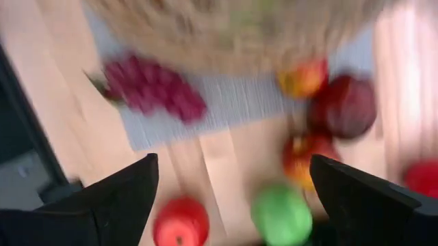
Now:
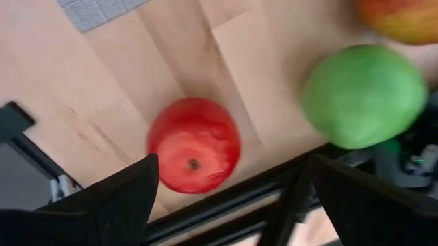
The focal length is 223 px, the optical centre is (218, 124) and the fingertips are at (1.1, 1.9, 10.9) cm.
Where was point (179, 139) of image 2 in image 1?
[173, 223]
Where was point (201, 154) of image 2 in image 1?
[184, 234]
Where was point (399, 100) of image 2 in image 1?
[296, 223]
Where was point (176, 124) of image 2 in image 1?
[173, 213]
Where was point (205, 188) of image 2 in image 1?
out of view
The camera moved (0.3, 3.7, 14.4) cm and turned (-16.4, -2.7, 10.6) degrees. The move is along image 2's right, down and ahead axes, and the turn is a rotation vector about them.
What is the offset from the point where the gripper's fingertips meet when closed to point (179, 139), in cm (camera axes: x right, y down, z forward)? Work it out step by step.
Match in image 1: (173, 223)
Lens distortion: small
Without the rotation = (173, 223) rotated by (16.4, 2.7, -10.6) degrees = (199, 158)
Parallax in x = 199 - 179 = 20 px
Pixels from centre = 199 - 218 = -19 px
Depth = (focal length * move right - pixels from centre * move ahead) / parallax = (223 * 0.3 - (-19) * 14.4) / 20 = (66.9 - (-273.6)) / 20 = 340.5 / 20 = 17.0 cm
Right of the camera = (x - centre x) * depth / focal length = (179 - 218) * 17.0 / 223 = -3.0 cm
Down from the camera = (y - centre y) * depth / focal length = (139 - 124) * 17.0 / 223 = 1.1 cm
From the fingertips = (right, down, depth) - fingertips = (-3.0, 1.1, 17.0) - (1.1, 1.9, 10.9) = (-4.1, -0.8, 6.1) cm
Between the fingers? no
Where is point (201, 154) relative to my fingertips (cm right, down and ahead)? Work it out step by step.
Match in image 1: (184, 234)
Lens distortion: small, but the parallax is too slight for a reliable depth
Estimated depth: about 16.8 cm
Right of the camera = (x - centre x) * depth / focal length = (201 - 218) * 16.8 / 223 = -1.3 cm
Down from the camera = (y - centre y) * depth / focal length = (154 - 124) * 16.8 / 223 = 2.3 cm
From the fingertips = (right, down, depth) - fingertips = (-1.3, 2.3, 16.8) - (1.1, 1.9, 10.9) = (-2.4, 0.4, 5.9) cm
Between the fingers? no
